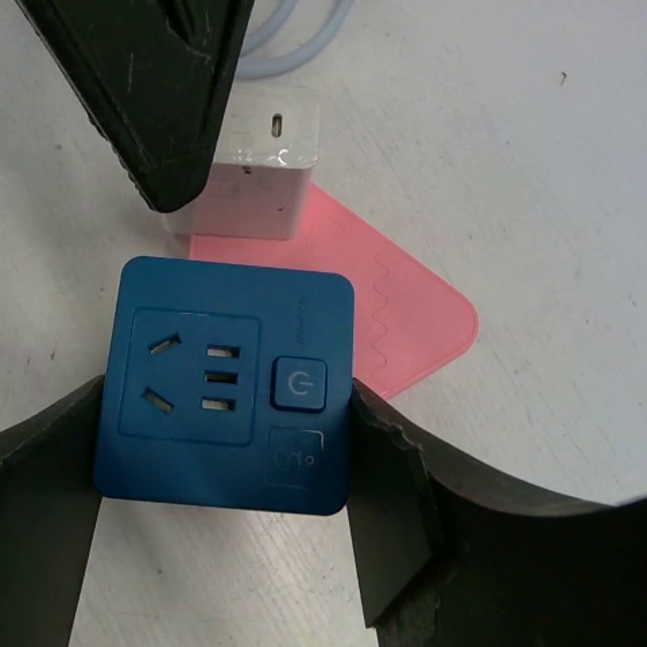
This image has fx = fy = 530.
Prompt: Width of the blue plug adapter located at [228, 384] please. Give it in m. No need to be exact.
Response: Around 0.06 m.

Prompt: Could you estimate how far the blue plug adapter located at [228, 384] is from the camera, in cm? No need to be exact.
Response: Around 12 cm.

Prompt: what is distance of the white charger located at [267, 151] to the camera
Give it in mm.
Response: Around 157 mm.

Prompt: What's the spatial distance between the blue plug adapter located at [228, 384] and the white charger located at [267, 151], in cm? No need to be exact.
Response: Around 7 cm.

